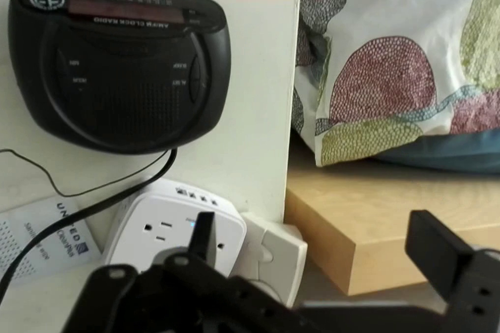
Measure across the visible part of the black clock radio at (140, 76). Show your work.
Physical size ≈ 13.2 cm
Edges: (15, 76), (229, 76)
Apparent size = 229 - 15 = 214 px
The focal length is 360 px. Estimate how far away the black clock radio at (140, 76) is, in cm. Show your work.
Distance from the camera = focal length * physical size / apparent size = 360 * 13.2 / 214 = 22.2 cm
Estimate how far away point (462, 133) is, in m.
0.414
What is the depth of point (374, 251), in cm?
29.4
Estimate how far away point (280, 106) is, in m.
0.314
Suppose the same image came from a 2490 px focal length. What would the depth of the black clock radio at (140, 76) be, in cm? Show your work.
Distance from the camera = focal length * physical size / apparent size = 2490 * 13.2 / 214 = 153.6 cm
